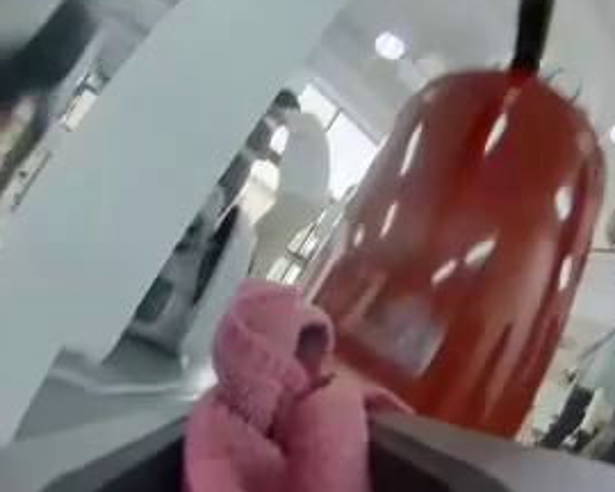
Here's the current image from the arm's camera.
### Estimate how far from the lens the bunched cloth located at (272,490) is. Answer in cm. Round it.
It's roughly 8 cm from the lens.

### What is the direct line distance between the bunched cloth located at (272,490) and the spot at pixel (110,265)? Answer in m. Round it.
About 0.57 m.

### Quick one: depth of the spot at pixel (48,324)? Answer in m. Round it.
The spot at pixel (48,324) sits about 0.50 m away.

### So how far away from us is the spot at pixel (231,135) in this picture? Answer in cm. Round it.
It's roughly 62 cm from the lens.

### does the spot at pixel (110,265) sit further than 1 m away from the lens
no

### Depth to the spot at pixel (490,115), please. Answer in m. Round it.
Roughly 0.13 m from the viewpoint.

